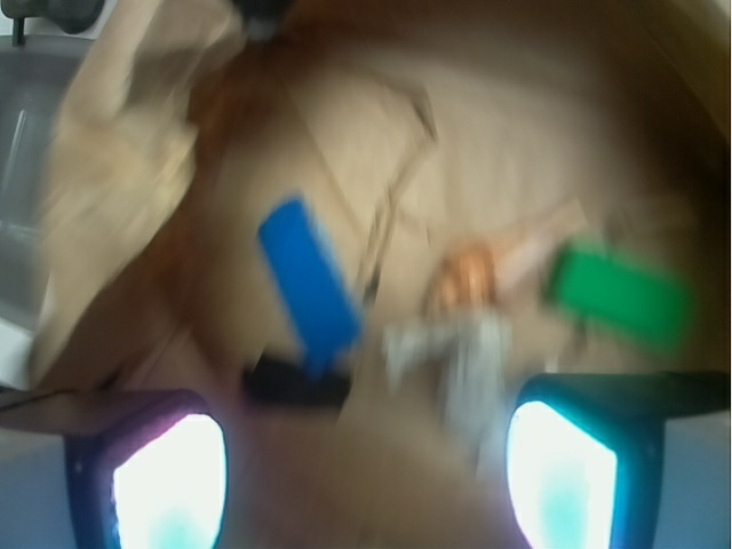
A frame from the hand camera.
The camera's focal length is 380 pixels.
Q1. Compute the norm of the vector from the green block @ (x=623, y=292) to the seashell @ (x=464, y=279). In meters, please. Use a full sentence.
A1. From the green block @ (x=623, y=292) to the seashell @ (x=464, y=279) it is 0.08 meters.

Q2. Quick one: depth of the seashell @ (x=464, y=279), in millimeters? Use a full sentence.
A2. The seashell @ (x=464, y=279) lies at roughly 187 millimeters from the camera.

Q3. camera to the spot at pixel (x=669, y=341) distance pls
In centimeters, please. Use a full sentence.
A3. The spot at pixel (x=669, y=341) appears at a camera distance of 18 centimeters.

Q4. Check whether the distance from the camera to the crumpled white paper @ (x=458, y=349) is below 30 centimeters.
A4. yes

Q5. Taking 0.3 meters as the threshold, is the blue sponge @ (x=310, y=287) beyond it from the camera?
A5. no

